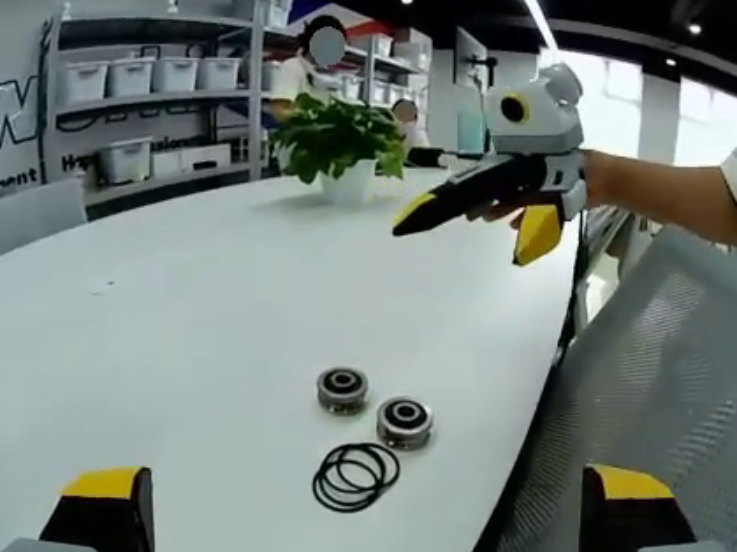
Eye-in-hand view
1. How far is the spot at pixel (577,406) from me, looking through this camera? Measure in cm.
26.5
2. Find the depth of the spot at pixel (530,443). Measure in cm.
27.4
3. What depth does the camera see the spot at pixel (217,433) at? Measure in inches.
9.9
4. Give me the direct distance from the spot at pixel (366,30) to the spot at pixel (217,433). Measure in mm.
4847
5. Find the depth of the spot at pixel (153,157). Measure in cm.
212.0
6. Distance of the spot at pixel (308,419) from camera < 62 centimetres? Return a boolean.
true
